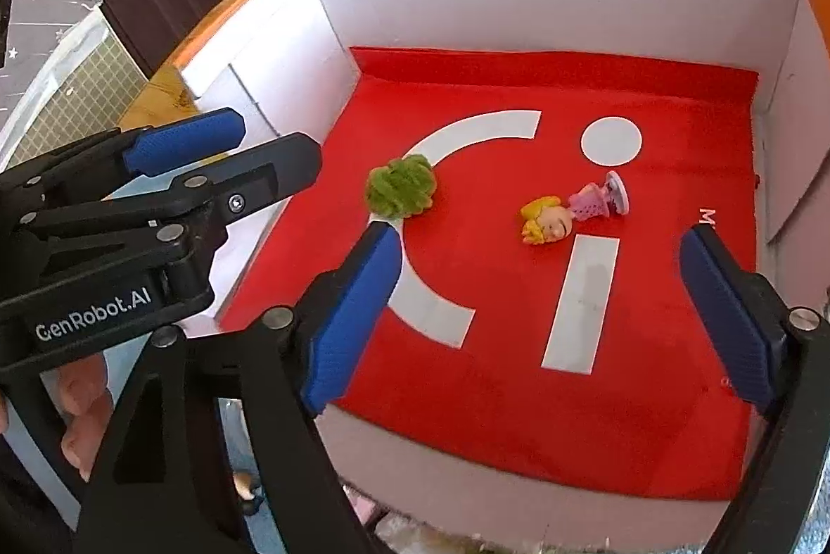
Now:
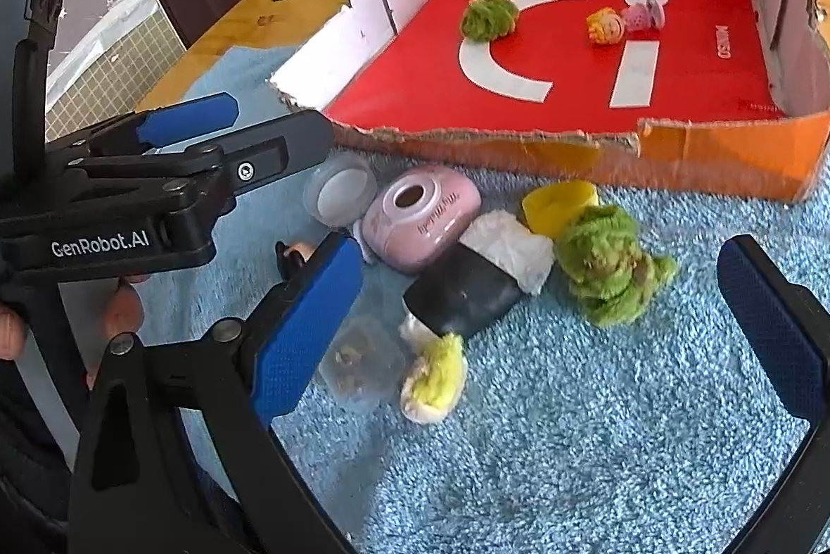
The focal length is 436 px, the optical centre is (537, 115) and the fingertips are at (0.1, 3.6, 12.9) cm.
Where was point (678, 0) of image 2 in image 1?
[652, 149]
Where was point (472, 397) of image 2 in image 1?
out of view
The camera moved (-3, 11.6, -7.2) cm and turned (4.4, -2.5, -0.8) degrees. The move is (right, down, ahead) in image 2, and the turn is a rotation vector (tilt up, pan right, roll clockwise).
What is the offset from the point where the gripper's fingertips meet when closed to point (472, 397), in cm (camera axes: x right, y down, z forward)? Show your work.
In image 1: out of view, so can't triangulate
Depth ≈ 13.1 cm
Right of the camera ≈ -2.3 cm
Down from the camera ≈ 10.1 cm
Offset = (right, down, depth) - fingertips = (-2.3, 10.1, 13.1) - (0.1, 3.6, 12.9) = (-2.4, 6.5, 0.2) cm
Is that point where the fingertips would close? no
